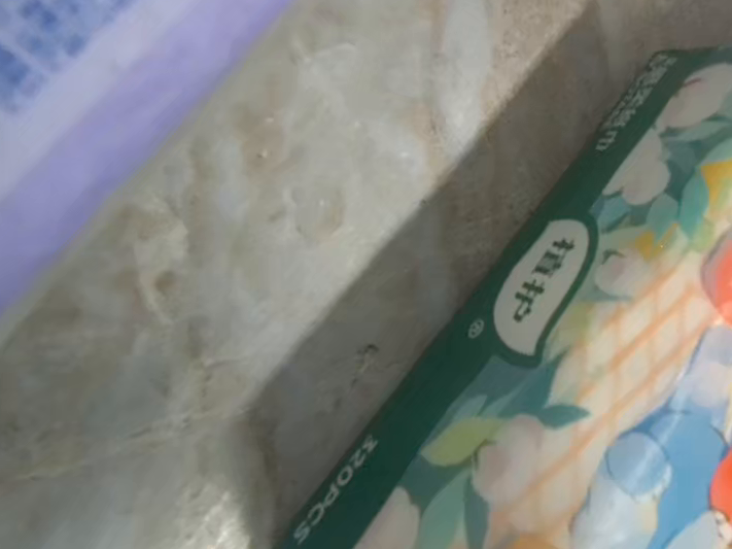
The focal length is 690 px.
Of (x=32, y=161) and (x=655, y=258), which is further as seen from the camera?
(x=655, y=258)

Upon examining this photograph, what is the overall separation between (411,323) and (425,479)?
0.112ft

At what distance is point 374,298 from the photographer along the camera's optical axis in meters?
0.150

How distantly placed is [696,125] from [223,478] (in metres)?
0.114

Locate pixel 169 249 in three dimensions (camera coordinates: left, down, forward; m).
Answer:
(0.032, -0.005, 0.138)

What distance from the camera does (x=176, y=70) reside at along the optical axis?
0.262ft

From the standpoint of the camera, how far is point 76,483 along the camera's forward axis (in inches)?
5.56

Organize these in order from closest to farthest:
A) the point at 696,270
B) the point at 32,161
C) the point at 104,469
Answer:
the point at 32,161, the point at 696,270, the point at 104,469

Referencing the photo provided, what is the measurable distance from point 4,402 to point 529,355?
8.7cm

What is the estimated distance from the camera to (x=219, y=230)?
140 mm

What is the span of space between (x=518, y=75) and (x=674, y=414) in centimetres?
7.7

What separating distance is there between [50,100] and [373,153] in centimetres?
7.5

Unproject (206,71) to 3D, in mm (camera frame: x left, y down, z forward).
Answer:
(16, -21, 81)

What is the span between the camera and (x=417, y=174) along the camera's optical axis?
148 mm

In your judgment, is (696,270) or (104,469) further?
(104,469)

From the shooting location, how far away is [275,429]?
150 millimetres

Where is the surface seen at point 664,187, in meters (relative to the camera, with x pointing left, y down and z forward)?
(-0.059, -0.016, 0.127)

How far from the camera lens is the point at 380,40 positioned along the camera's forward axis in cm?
14.1

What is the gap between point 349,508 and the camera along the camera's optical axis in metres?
0.141

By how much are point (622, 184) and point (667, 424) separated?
4.7cm

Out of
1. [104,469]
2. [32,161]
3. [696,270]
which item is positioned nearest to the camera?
[32,161]

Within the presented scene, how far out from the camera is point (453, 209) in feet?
0.497
